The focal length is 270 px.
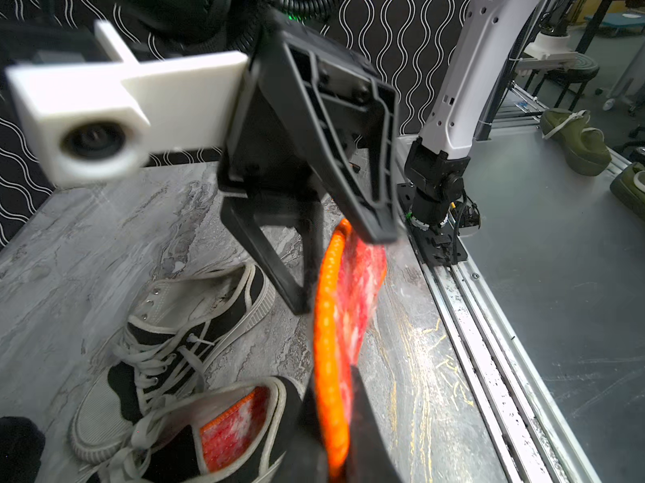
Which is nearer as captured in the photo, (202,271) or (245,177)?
(245,177)

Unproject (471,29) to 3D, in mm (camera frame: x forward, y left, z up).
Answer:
(298, -177, 235)

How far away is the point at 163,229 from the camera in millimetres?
518

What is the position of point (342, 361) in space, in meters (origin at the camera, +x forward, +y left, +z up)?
(0.074, -0.006, -0.030)

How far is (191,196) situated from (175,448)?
17.18 inches

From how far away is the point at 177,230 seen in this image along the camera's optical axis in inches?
20.26

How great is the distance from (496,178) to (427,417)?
1.595ft

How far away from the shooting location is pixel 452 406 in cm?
31.5

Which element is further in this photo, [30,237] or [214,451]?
[30,237]

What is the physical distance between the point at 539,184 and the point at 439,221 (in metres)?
0.287

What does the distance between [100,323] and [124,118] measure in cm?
41.7

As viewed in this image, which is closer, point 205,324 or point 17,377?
point 205,324

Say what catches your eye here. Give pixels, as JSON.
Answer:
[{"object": "empty shoe", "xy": [193, 310]}]

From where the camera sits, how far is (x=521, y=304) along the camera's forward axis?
1.260 feet

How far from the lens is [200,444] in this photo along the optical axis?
0.253 m

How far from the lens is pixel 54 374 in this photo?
0.366m

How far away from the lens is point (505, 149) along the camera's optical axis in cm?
63.6

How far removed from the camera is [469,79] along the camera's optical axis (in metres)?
0.318
